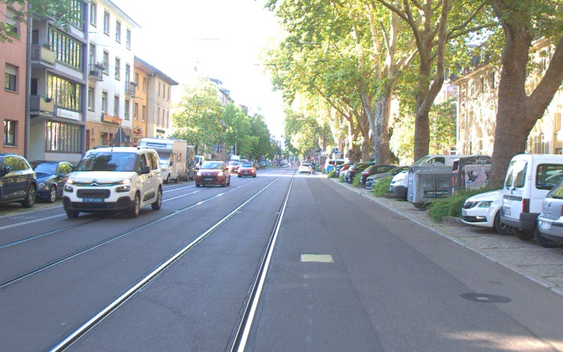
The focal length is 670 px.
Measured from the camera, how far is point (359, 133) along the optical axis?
71400mm

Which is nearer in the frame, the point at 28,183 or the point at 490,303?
the point at 490,303

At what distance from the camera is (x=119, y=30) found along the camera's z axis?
195 ft

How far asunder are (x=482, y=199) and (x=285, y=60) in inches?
1643

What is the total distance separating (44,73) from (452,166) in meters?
28.2

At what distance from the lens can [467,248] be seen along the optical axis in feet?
42.7

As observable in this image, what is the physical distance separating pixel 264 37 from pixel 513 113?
42.0 m

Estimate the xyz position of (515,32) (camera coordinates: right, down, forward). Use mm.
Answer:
(6305, -3689, 17610)

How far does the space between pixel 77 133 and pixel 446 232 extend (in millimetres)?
38434

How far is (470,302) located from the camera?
763cm

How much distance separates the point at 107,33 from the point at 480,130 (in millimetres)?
34813

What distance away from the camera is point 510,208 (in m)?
14.1

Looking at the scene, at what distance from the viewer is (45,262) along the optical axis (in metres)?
9.87

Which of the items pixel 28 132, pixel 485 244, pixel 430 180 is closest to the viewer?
pixel 485 244

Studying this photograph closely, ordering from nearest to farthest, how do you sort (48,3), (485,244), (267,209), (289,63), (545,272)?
(545,272) < (485,244) < (48,3) < (267,209) < (289,63)

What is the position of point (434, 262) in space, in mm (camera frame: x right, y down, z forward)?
(2517, 1351, 10925)

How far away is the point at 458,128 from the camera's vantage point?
71228mm

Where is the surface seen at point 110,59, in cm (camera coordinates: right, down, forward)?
(-1423, -923, 5621)

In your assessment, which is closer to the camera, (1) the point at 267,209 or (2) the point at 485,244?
(2) the point at 485,244

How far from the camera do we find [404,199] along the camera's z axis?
1108 inches

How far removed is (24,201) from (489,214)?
14.4 meters

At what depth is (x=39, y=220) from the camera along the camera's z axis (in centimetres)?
1682
